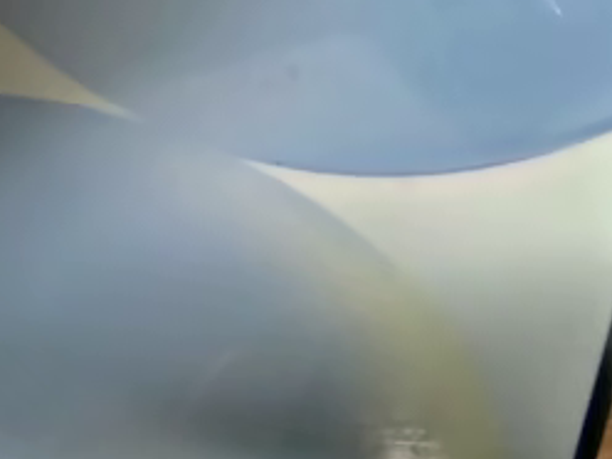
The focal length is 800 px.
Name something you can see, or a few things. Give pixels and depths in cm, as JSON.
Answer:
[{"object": "phone", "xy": [215, 257], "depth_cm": 7.4}]

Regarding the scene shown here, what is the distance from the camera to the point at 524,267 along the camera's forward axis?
0.252 feet

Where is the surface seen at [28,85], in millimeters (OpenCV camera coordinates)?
(-23, -12, 65)

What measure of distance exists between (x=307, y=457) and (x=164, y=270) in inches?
1.04

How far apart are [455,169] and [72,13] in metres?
0.035

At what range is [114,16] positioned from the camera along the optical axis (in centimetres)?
6.3

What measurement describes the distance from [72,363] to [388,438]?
0.110 ft

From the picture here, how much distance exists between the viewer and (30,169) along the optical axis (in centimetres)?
6.8

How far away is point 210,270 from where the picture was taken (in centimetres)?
7.5

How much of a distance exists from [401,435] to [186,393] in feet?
0.075

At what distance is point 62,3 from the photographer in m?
0.062

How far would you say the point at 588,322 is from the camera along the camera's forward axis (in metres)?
0.080

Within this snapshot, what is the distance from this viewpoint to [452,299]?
7.8 cm

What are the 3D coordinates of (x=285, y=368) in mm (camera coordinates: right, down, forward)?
(-2, 14, 80)

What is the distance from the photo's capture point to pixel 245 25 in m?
0.064
